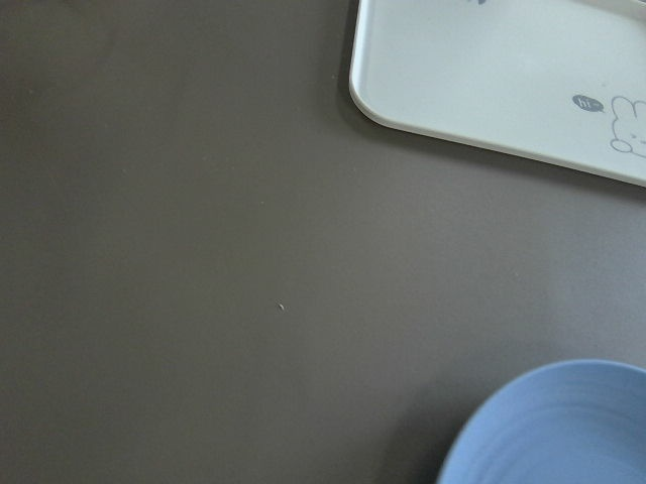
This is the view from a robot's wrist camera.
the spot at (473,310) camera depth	29 cm
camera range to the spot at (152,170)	29 cm
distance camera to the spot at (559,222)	33 cm
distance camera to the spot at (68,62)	31 cm
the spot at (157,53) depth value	33 cm
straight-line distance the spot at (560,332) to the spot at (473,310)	6 cm
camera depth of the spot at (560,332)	30 cm
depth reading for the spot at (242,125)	32 cm
